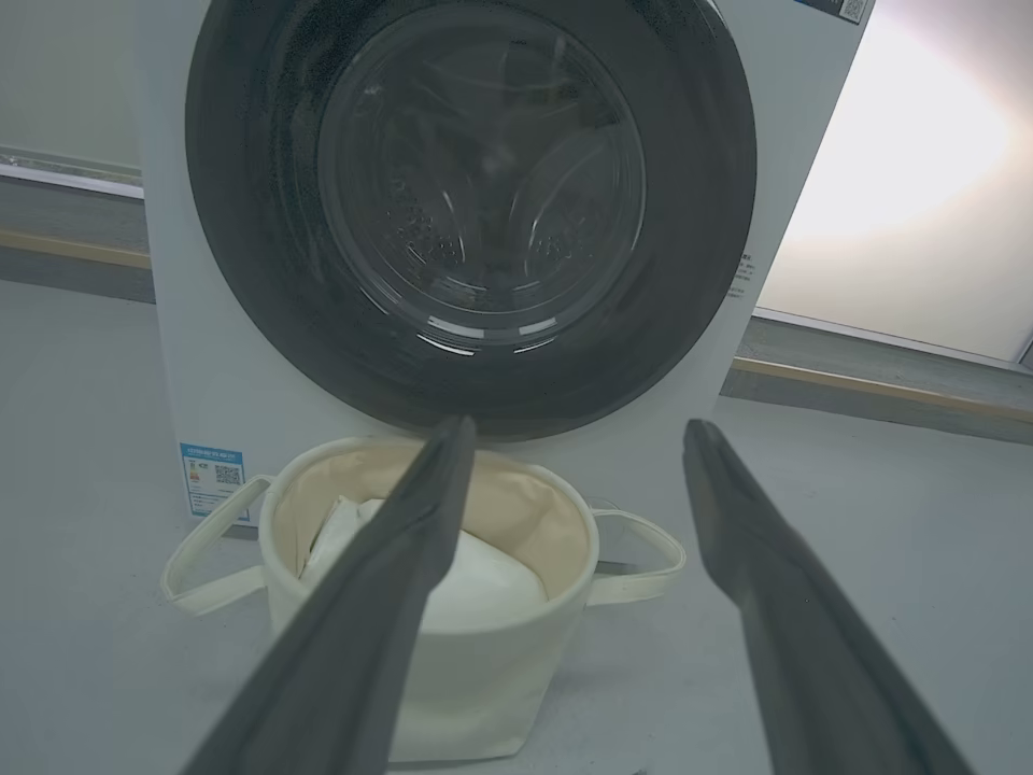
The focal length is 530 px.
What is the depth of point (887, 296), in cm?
169.8
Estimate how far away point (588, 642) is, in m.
0.658
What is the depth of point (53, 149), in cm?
121.6
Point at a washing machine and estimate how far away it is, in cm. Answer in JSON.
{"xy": [472, 184], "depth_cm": 51.5}
